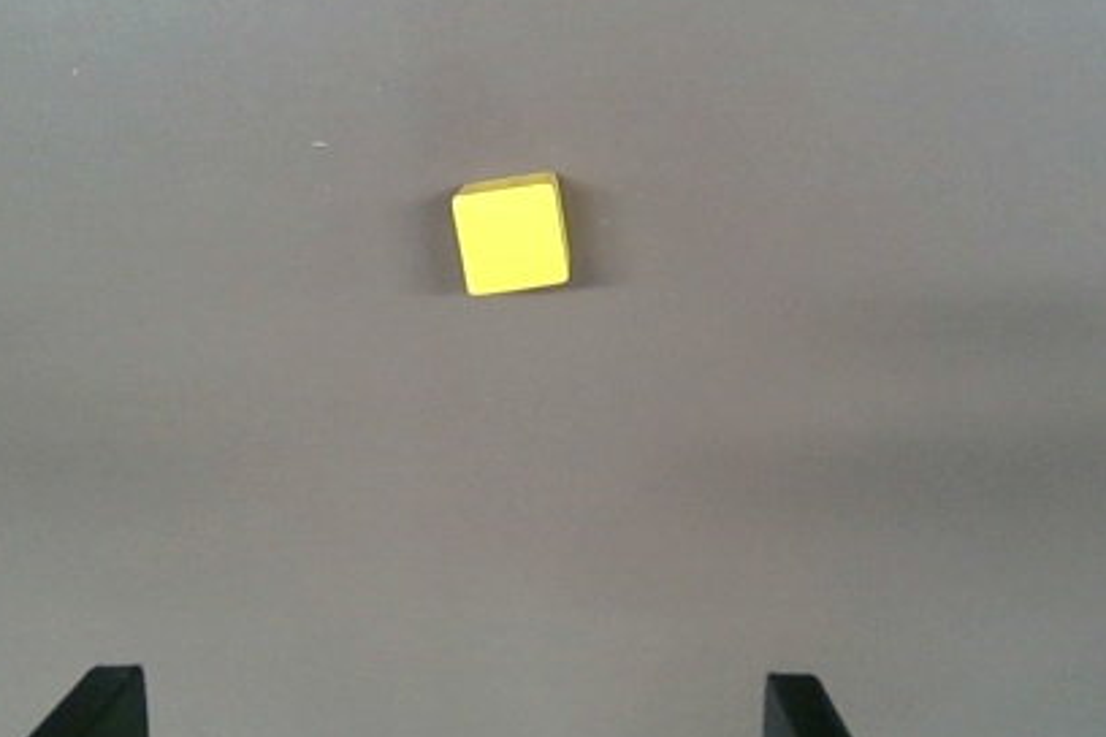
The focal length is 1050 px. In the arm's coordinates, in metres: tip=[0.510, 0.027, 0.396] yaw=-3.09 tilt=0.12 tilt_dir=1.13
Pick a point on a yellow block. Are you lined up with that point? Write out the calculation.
Yellow block: at (513, 245)
Spot straight below the gripper: (548, 277)
Error right in the picture ~ -0.016 m
Error up in the picture ~ 0.016 m
Picture right, in the arm's axes = (cos(yaw), sin(yaw)) = (cos(-3.09), sin(-3.09)) = (-0.999, -0.052)
Picture up, in the arm's axes = (-sin(yaw), cos(yaw)) = (0.052, -0.999)
Move = error right * picture right + error up * picture up = -0.016 * (-0.999, -0.052) + 0.016 * (0.052, -0.999) = (0.017, -0.015) m
Goal = tip + move = (0.510, 0.027) + (0.017, -0.015) = (0.527, 0.012) m
Distance to move = sqrt(0.017**2 + (-0.015)**2) = 0.023 m
Lined up (within 0.02 m)? 0.023 >= 0.02, so no
